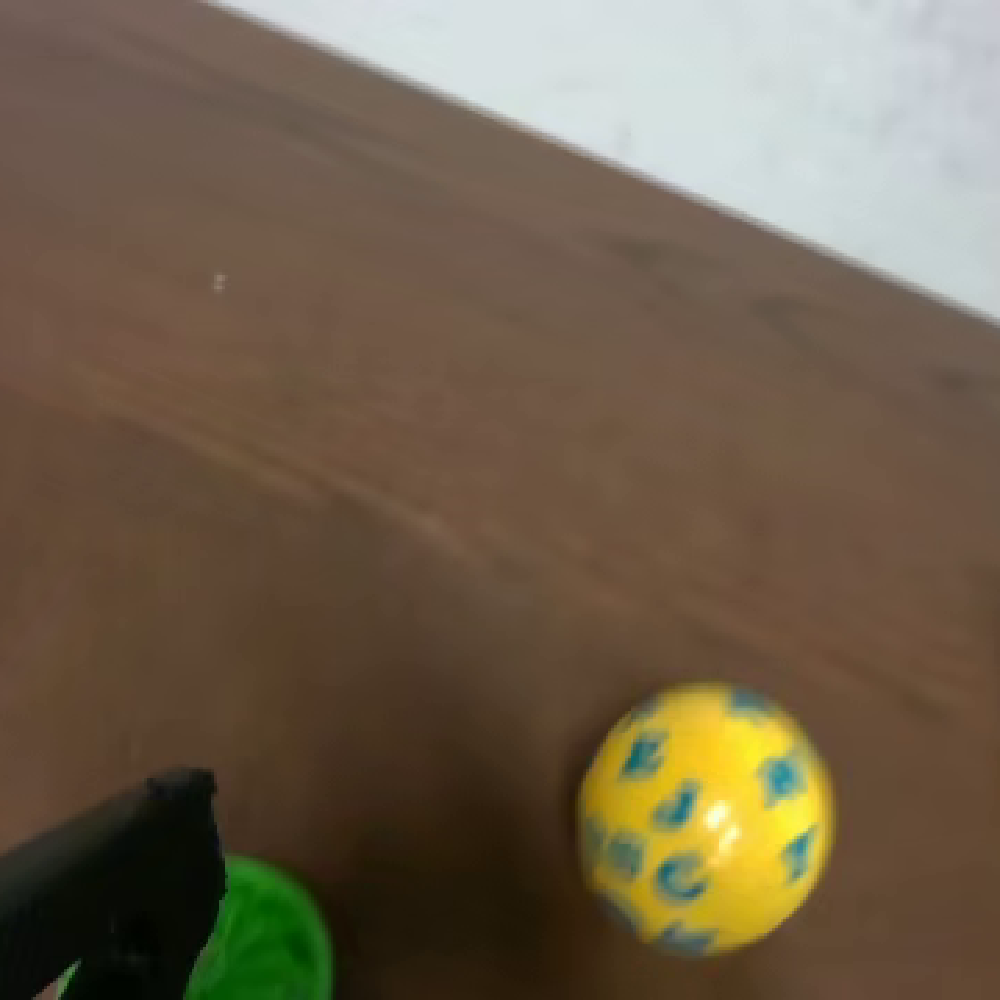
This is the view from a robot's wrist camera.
What's the minimum gripper opening that fits around the yellow ball @ column 706, row 801? Measure in centimeters. Format: JSON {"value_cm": 6.3}
what is distance of the yellow ball @ column 706, row 801 to the camera
Measure in centimeters. Format: JSON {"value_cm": 21.0}
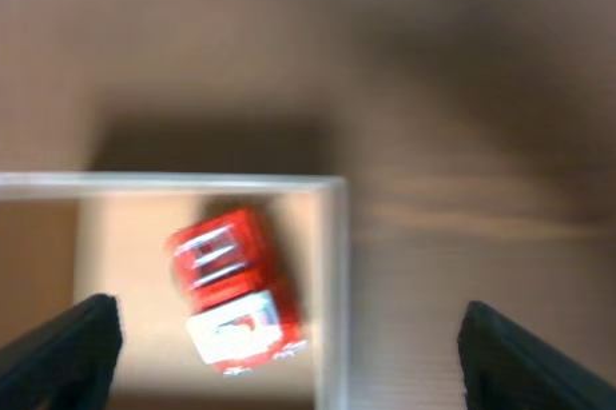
What's the minimum gripper opening that fits around the red car @ column 243, row 329? Measure in centimeters. Format: JSON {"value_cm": 5.4}
what is distance of the red car @ column 243, row 329 to the camera
Measure in centimeters. Format: JSON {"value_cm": 23.0}
